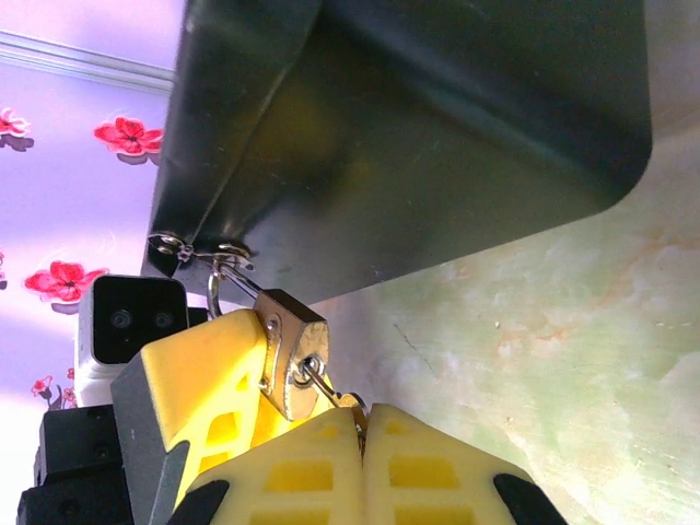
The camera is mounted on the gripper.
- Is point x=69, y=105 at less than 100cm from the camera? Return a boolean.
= True
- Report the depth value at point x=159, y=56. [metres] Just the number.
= 0.742
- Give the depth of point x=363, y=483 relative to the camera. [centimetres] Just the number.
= 6.2
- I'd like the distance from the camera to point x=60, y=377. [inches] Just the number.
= 25.9
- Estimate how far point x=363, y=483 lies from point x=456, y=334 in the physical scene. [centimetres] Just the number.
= 13.4
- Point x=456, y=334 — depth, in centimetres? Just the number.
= 18.9
